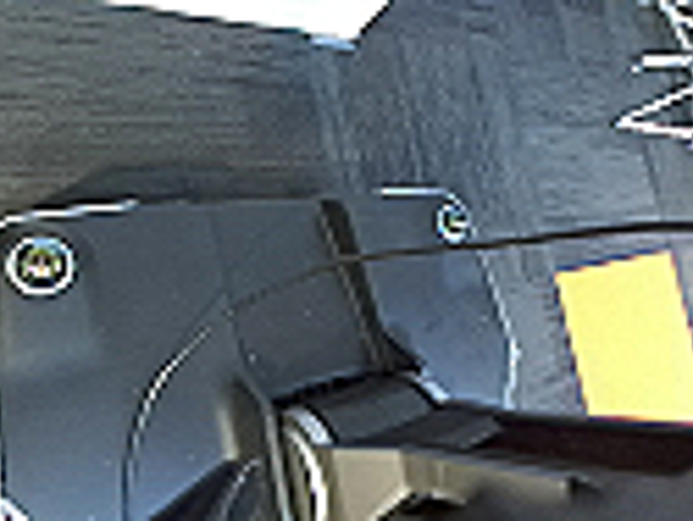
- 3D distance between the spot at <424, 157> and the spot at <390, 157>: 10 cm
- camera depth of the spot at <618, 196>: 161 cm
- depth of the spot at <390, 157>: 112 cm
